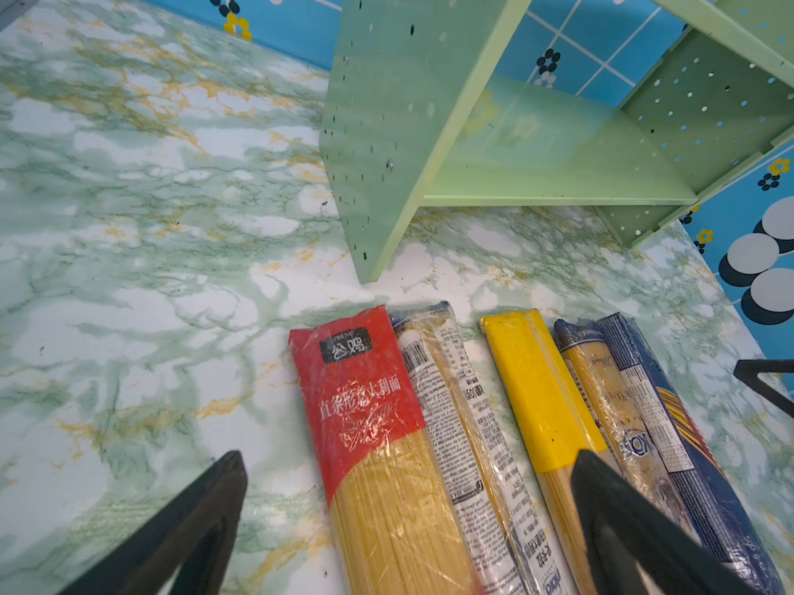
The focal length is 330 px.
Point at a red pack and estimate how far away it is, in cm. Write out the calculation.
Location: (361, 403)
Edge pixels: (307, 418), (413, 388)
Size in pixels = √((413 - 307)² + (418 - 388)²) = 110 px
Physical size ≈ 8.8 cm
Depth = focal length · physical size / size in pixels = 330 · 8.8 / 110 = 26.4 cm
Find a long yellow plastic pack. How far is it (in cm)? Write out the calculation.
Location: (556, 424)
Edge pixels: (530, 458), (600, 433)
Size in pixels = √((600 - 530)² + (458 - 433)²) = 74 px
Physical size ≈ 7.5 cm
Depth = focal length · physical size / size in pixels = 330 · 7.5 / 74 = 33.4 cm
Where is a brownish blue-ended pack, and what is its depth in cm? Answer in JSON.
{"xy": [718, 517], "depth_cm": 31.2}
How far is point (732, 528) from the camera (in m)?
0.306
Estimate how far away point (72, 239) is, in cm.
25.7
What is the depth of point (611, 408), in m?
0.353
